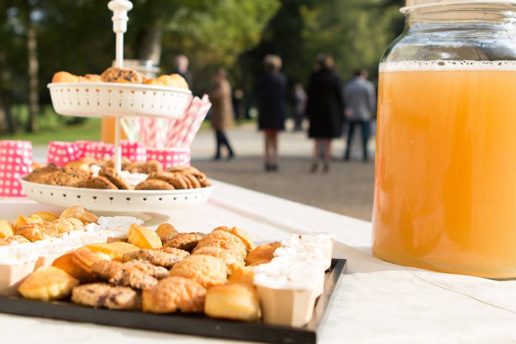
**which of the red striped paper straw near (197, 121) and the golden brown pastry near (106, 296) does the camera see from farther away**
the red striped paper straw

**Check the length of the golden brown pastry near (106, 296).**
0.07 metres

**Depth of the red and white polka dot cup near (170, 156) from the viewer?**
1.40 metres

